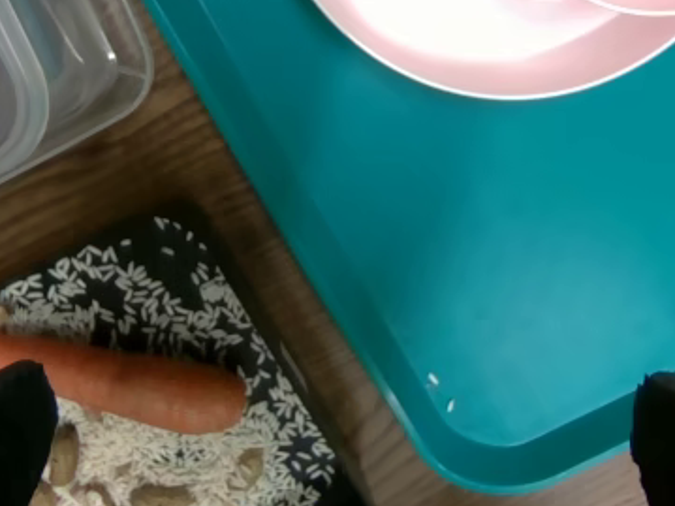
The TCP must translate sideways to align with the carrot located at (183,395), by 0.07m to the left.
The image puts the carrot at a depth of 0.25m.
In this camera frame, the fingers aim at the carrot once they move down.
